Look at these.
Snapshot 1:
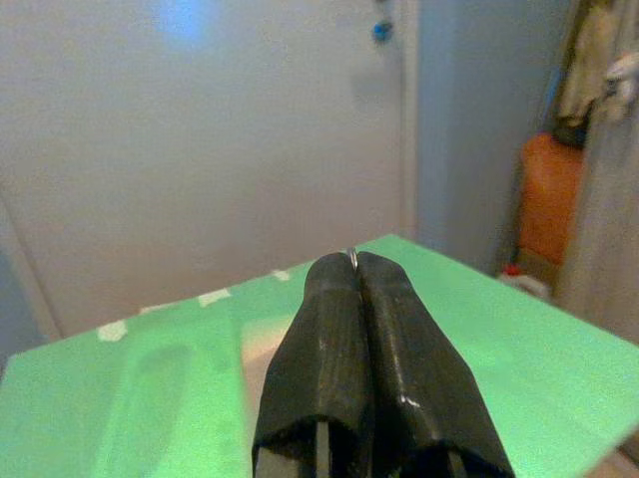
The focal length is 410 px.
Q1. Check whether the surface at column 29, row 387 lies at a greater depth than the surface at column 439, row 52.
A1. no

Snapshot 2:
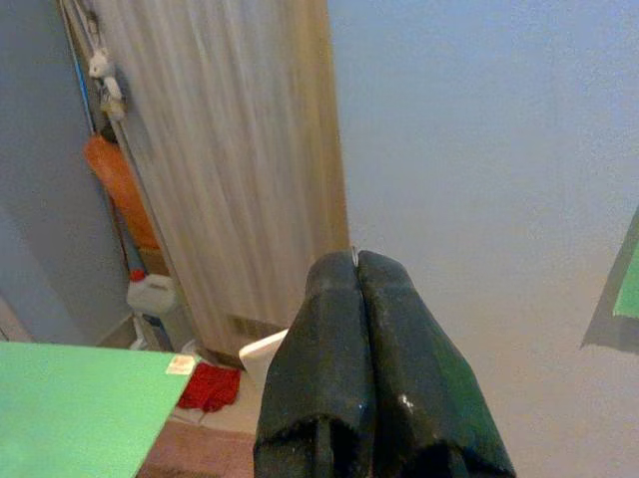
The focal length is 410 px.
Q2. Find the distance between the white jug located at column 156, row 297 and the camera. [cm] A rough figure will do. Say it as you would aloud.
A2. one hundred three centimetres

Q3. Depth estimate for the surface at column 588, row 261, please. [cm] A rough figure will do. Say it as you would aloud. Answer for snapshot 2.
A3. forty-one centimetres

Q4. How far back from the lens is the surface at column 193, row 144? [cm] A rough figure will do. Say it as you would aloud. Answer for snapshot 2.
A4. seventy-four centimetres

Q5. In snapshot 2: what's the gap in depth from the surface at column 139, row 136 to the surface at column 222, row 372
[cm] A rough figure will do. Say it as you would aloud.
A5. twenty-seven centimetres

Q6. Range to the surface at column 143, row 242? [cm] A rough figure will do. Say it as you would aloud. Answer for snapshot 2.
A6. one hundred six centimetres

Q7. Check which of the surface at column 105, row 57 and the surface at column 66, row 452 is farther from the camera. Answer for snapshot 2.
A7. the surface at column 105, row 57

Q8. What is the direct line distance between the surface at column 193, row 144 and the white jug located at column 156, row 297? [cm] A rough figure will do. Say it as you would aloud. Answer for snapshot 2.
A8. forty-seven centimetres

